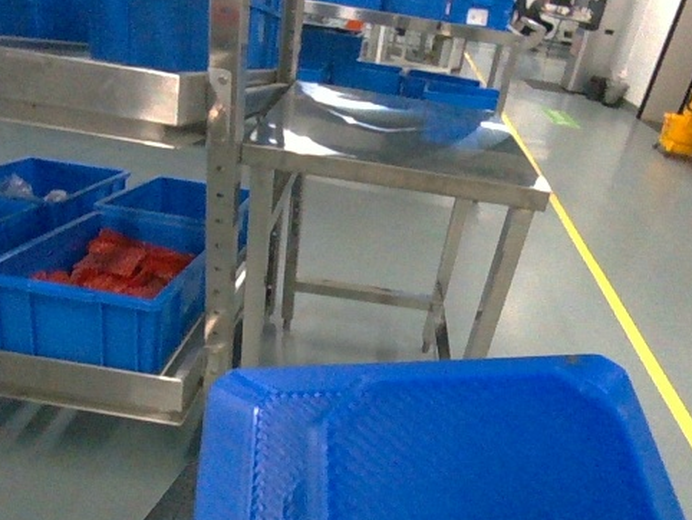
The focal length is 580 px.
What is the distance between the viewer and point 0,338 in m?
1.072

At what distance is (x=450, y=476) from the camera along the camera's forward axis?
6.6 cm

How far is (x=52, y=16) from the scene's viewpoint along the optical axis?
1.378m

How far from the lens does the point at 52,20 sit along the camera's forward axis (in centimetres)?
138.0

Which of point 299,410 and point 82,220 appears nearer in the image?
point 299,410

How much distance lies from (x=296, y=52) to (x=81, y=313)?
877mm

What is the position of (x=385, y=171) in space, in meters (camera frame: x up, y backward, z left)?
(0.152, -1.023, -0.068)

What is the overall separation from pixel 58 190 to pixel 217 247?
3.627 feet

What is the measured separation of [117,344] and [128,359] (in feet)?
0.121

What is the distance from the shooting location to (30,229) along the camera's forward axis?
1.429 m

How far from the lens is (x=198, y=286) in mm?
1254

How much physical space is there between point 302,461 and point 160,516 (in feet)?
0.068

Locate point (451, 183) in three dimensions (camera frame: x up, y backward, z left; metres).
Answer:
(0.132, -1.020, -0.183)

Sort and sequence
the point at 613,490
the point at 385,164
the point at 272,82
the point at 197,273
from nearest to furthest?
the point at 613,490 < the point at 385,164 < the point at 197,273 < the point at 272,82

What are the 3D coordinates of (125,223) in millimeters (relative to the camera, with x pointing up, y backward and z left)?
(90, -1459, 550)

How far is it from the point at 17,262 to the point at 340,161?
0.674 m

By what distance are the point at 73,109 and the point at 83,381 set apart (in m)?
0.508

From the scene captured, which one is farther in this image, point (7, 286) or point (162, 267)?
point (162, 267)

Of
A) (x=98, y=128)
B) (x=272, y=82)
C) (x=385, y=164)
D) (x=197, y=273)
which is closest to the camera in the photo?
(x=98, y=128)

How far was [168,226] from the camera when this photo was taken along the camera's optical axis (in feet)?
4.743

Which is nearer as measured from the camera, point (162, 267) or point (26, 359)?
point (26, 359)

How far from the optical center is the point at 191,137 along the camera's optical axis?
0.922 meters

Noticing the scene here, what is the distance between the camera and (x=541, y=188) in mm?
1014
